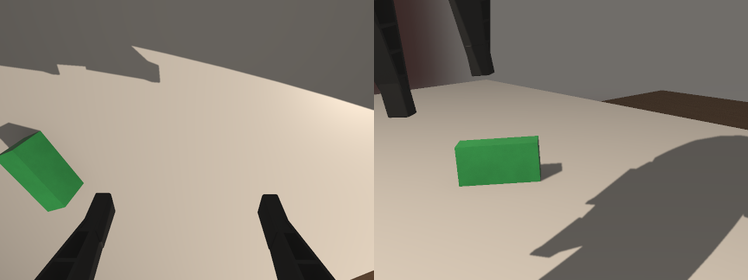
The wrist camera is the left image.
**How far is the block from my fingertips? [millimeters] Tell me briefly.**
Distance from the fingertips to the block: 243 millimetres.

